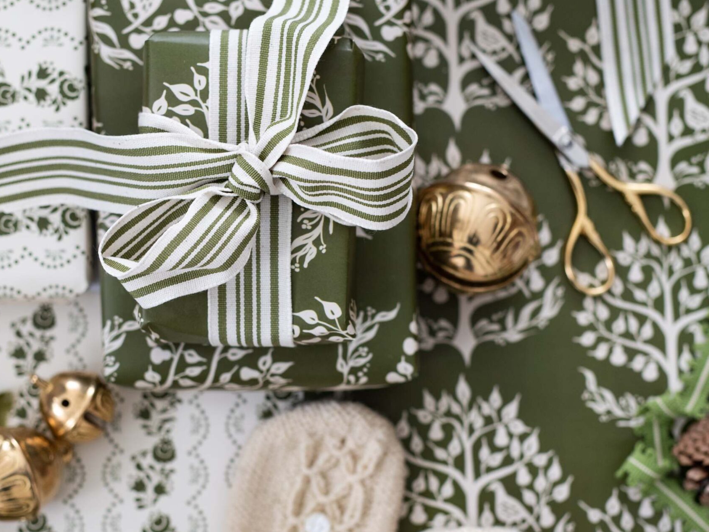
### Guess how far the striped green and white ribbon at (x=242, y=148) is from the lens. Tell me briefly.
56 cm from the camera.

### please estimate depth for point (x=107, y=105)
Tell me briefly.
61 cm from the camera.

### In this picture, how far from the camera is the gold-handled scissors? Tell me briefly.
Looks like 66 cm.

